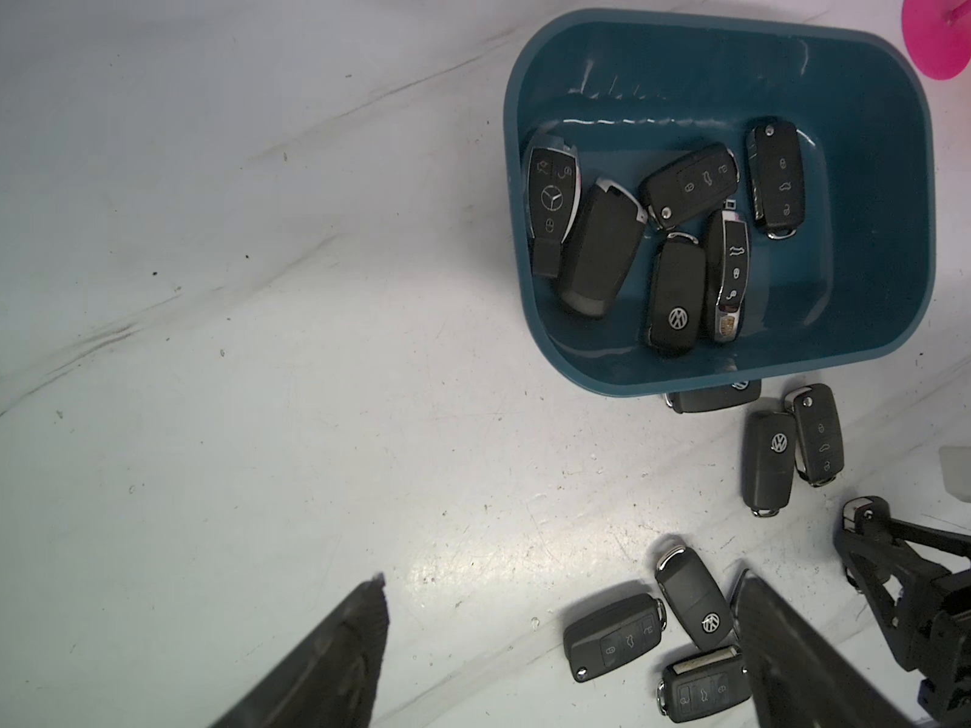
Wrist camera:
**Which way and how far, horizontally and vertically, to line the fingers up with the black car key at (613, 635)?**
Right 0.043 metres, then down 0.167 metres.

